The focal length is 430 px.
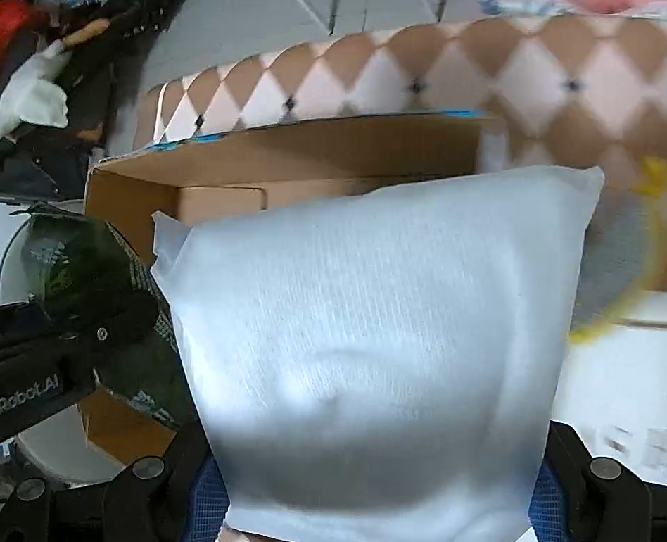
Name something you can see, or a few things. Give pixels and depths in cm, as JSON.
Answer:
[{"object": "green pack", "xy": [84, 269], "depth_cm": 16.0}, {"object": "white soft pillow-like pack", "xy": [379, 340], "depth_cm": 8.4}]

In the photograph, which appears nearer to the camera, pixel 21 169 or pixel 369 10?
pixel 369 10

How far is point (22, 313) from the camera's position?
0.523 feet

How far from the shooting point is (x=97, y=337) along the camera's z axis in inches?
5.83

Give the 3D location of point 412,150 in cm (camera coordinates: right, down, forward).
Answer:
(4.7, -7.3, 25.3)

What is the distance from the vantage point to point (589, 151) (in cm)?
25.2

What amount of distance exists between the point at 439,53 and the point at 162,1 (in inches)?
68.06

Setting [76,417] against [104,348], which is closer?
[104,348]

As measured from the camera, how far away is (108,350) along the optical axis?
0.155 meters

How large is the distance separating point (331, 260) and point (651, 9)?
0.826 m

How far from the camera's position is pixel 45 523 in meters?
0.058

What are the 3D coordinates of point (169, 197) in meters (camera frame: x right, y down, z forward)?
(-0.169, -0.074, 0.419)

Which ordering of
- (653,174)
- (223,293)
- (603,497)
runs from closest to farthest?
(603,497), (223,293), (653,174)

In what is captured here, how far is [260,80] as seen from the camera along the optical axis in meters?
0.388

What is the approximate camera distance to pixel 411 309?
3.23 inches

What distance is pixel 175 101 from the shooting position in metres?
0.454

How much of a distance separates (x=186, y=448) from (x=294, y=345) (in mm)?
37

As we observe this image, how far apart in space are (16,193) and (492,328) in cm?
196.5
